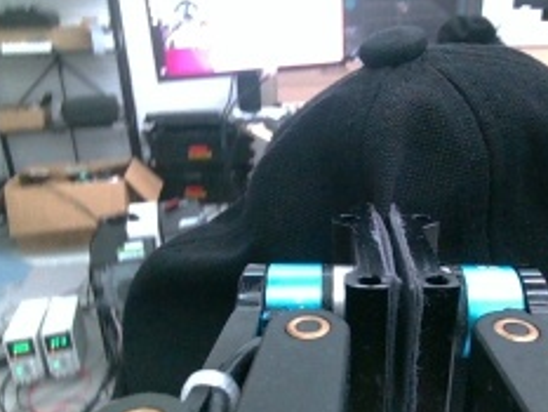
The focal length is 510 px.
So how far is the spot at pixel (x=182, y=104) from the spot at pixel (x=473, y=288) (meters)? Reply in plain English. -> roughly 2.99 metres
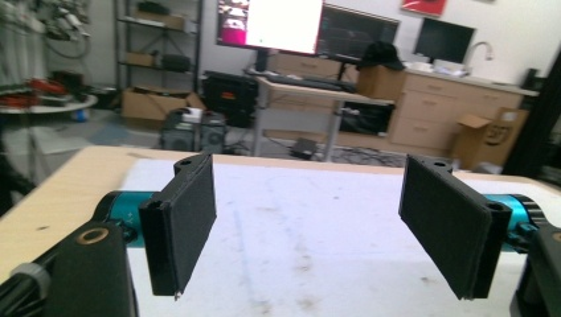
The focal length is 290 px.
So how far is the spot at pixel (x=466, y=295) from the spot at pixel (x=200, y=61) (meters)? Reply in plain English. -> roughly 3.17 metres
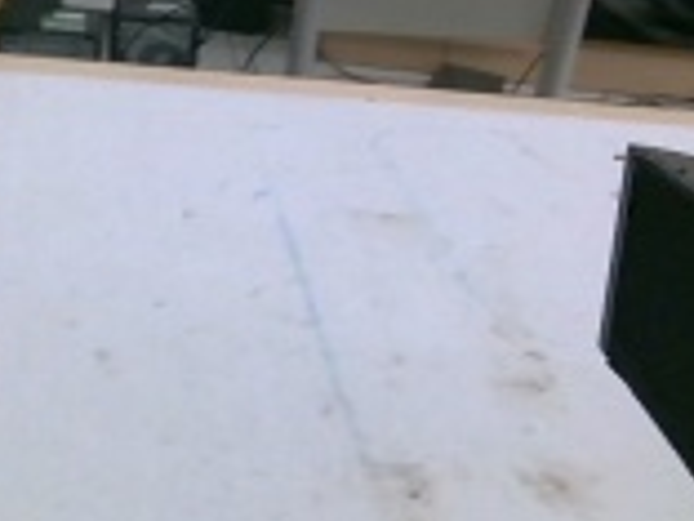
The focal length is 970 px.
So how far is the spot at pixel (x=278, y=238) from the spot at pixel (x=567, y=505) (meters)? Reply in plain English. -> roughly 0.13 metres
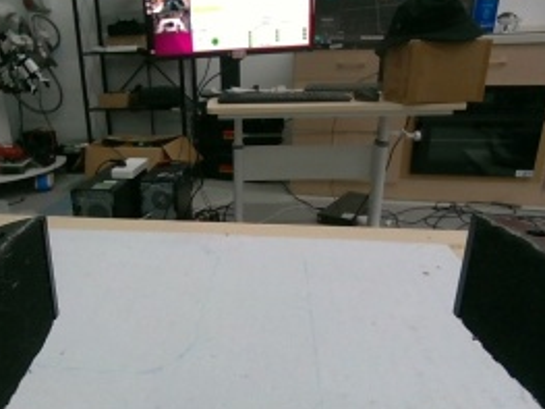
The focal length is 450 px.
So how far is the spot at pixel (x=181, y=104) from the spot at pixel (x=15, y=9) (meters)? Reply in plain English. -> roughly 1.30 metres
